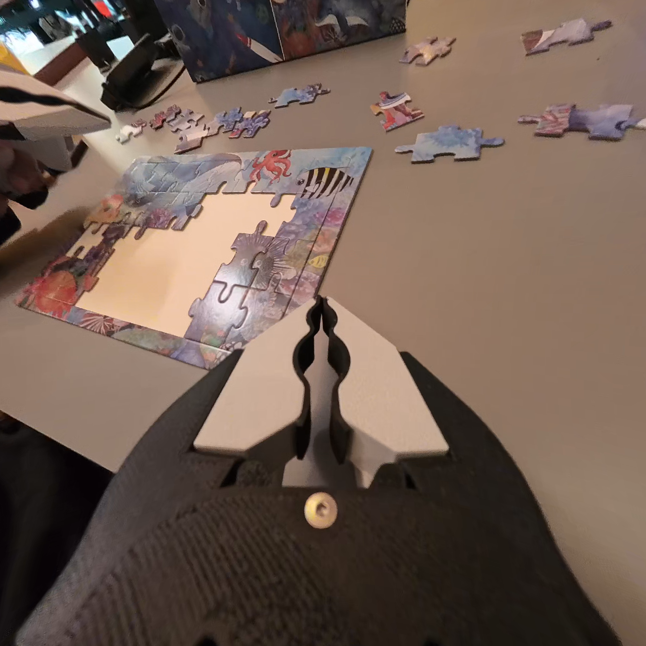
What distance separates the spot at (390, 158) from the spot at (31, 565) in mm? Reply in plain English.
The estimated distance from the spot at (31, 565) to the spot at (390, 158) is 349 millimeters.
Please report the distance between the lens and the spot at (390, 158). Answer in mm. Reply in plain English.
The spot at (390, 158) appears at a camera distance of 220 millimeters.
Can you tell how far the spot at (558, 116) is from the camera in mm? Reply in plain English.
The spot at (558, 116) appears at a camera distance of 190 millimeters.
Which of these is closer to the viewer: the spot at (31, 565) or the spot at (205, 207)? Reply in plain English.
Between the spot at (31, 565) and the spot at (205, 207), the lens is nearest to the spot at (31, 565).
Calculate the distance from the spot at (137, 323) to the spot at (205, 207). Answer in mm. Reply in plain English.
The spot at (137, 323) and the spot at (205, 207) sit about 123 millimeters from each other.
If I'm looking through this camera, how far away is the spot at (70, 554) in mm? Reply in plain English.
The depth of the spot at (70, 554) is 154 millimeters.
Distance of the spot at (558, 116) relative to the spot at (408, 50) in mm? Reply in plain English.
Between the spot at (408, 50) and the spot at (558, 116), the distance is 185 millimeters.
